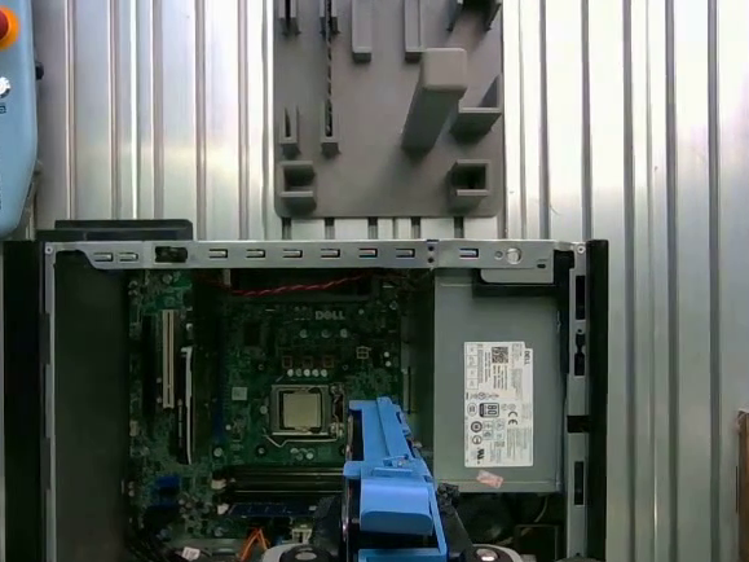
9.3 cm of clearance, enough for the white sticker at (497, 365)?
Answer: Yes.
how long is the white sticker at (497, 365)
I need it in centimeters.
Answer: 8 cm.
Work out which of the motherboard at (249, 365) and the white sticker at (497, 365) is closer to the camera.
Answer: The white sticker.
